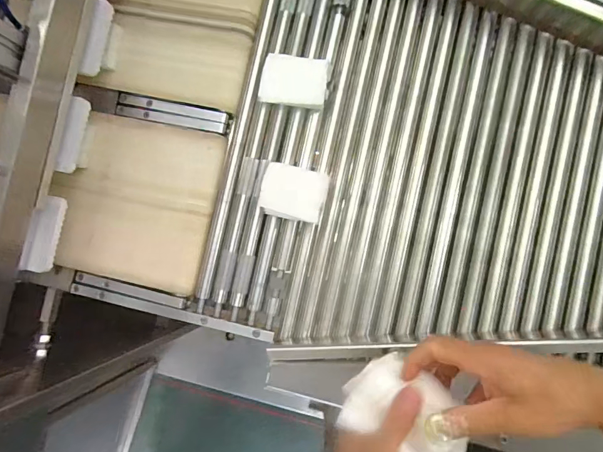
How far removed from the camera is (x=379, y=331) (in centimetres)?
60.3

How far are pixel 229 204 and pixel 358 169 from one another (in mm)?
206

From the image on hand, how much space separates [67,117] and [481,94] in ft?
1.959

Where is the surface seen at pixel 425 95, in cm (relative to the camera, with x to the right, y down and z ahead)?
(18.6, -19.5, 61.5)

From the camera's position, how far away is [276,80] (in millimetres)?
630

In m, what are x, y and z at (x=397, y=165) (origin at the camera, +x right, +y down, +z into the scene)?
(0.144, -0.091, 0.618)

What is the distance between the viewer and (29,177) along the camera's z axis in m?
0.542

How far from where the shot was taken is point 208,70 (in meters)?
0.663

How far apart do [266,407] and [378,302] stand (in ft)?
2.696

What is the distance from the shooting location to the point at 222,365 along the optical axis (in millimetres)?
1386

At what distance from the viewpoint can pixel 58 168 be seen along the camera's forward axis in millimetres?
587

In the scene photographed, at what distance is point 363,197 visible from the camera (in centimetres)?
62.2

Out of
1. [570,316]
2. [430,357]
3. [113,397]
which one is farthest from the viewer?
[113,397]

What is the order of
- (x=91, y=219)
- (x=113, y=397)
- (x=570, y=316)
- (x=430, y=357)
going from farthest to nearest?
(x=113, y=397)
(x=91, y=219)
(x=570, y=316)
(x=430, y=357)

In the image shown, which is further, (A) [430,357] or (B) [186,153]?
(B) [186,153]

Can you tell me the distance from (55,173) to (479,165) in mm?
625

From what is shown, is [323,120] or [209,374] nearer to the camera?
[323,120]

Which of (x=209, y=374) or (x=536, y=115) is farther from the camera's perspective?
(x=209, y=374)

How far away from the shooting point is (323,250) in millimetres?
626

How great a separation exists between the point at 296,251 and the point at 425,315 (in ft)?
0.694

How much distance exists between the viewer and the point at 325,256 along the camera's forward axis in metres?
0.626

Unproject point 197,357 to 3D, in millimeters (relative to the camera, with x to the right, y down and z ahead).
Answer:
(-345, 440, 1370)

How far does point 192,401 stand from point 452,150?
4.274 ft
